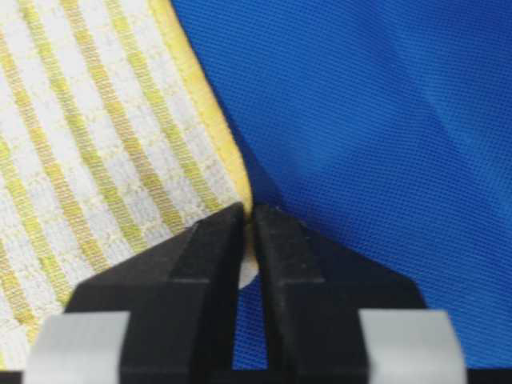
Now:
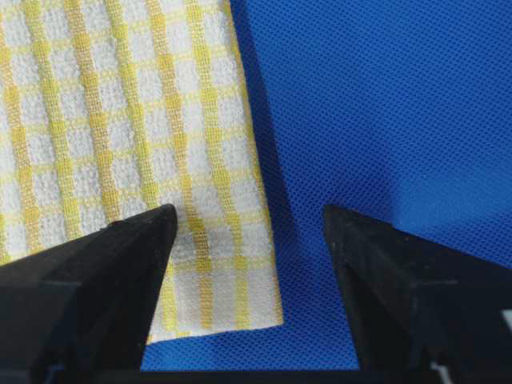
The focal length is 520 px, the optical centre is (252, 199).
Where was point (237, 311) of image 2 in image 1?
out of view
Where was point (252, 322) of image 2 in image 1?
out of view
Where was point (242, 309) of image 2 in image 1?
out of view
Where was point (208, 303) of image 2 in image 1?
out of view
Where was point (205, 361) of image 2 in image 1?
out of view
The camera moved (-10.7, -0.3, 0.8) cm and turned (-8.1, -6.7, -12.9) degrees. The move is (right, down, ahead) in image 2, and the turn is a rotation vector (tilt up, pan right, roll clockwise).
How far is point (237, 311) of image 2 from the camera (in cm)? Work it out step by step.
In image 1: out of view, so can't triangulate
Depth ≈ 16.7 cm
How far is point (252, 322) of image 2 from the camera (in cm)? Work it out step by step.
In image 1: out of view, so can't triangulate
Depth ≈ 16.6 cm
